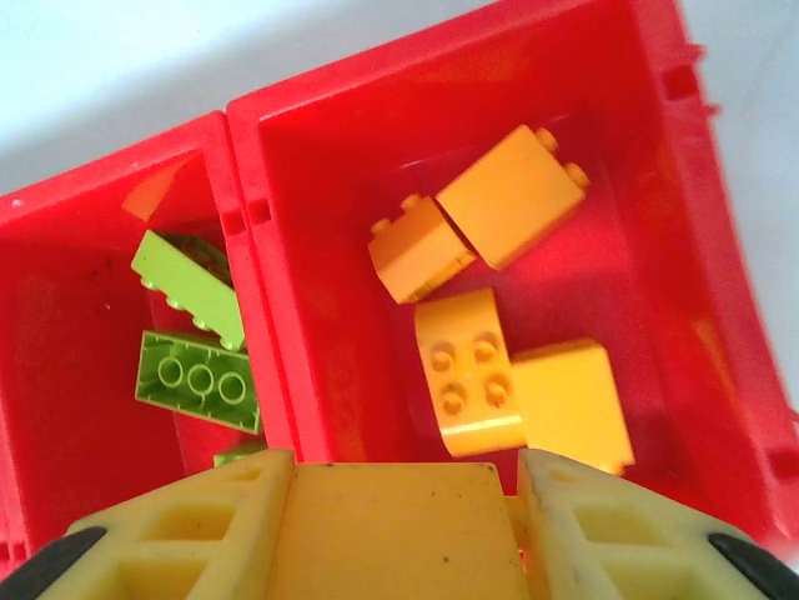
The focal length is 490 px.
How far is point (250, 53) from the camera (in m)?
0.230
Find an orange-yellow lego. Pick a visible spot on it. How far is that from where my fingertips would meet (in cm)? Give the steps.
Where the fingertips would meet: at (404, 475), depth: about 9.4 cm
Orange-yellow lego: at (506, 200), depth: about 16.5 cm
Forward = object depth - fingertip depth = 16.5 - 9.4 = 7.1 cm
Right of the fingertips: about 3.5 cm
Down from the fingertips: about -6.7 cm
Total distance = sqrt(forward^2 + right^2 + down^2) = sqrt(7.1^2 + 3.5^2 + (-6.7)^2) = 10.4 cm
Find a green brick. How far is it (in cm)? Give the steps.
Location: (201, 380)
Opposite edges: (192, 415), (213, 344)
Span in the image = sqrt((213 - 192)^2 + (415 - 344)^2) = 74 px
True span: about 3.4 cm
Distance from the camera = focal length * true span / span in the image = 490 * 3.4 / 74 = 22.5 cm
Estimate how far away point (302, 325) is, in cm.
13.9
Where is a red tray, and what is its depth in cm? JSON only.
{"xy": [642, 275], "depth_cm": 17.2}
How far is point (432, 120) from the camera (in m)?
0.164
